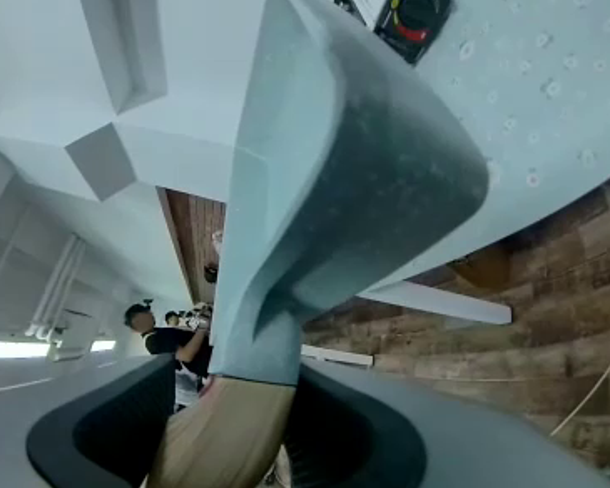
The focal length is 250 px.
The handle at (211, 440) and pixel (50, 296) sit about 344 cm from each other.
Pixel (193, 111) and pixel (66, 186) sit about 74 cm from each other.
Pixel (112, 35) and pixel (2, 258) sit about 246 cm from each other.
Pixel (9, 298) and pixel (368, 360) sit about 326 cm from each other.
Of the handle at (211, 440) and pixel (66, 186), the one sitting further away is pixel (66, 186).
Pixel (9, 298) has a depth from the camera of 139 cm.
